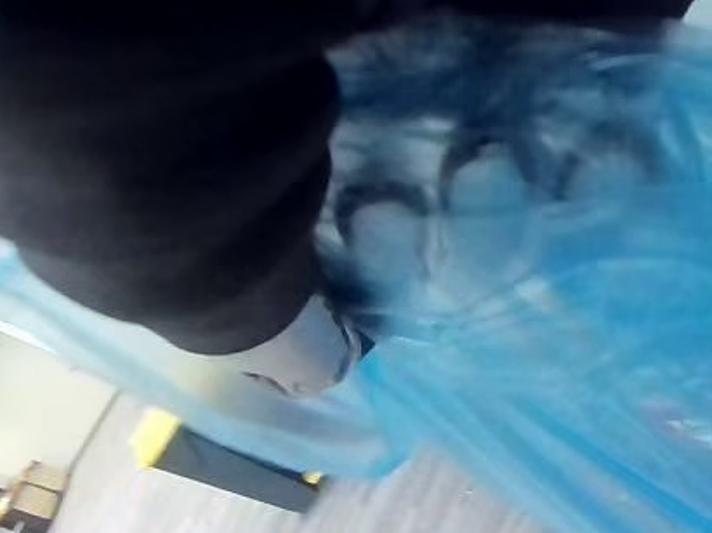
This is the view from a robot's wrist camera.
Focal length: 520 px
camera proximity the surface at <320, 344> vs the surface at <40, 197> - The surface at <40, 197>.
real distance the surface at <320, 344> to the surface at <77, 183> - 0.095 metres.
the surface at <174, 73> depth (from camera) - 0.111 metres.
measured depth of the surface at <79, 70> - 0.105 metres.
measured depth of the surface at <77, 99> - 0.108 metres.
